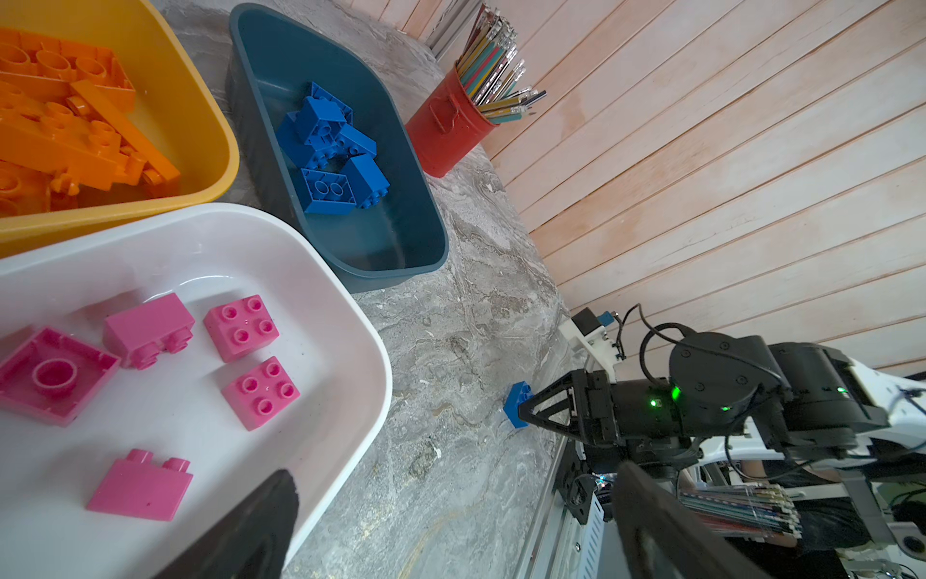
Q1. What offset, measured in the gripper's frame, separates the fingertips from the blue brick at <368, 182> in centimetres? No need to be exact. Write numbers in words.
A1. eight centimetres left; four centimetres up; twenty-nine centimetres forward

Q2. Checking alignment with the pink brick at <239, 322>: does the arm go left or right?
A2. left

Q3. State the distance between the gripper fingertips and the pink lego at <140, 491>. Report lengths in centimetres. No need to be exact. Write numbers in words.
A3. sixteen centimetres

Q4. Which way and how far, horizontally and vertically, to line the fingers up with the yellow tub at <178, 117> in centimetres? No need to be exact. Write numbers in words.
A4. eighteen centimetres left; nine centimetres up

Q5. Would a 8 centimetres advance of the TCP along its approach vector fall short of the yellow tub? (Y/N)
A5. Y

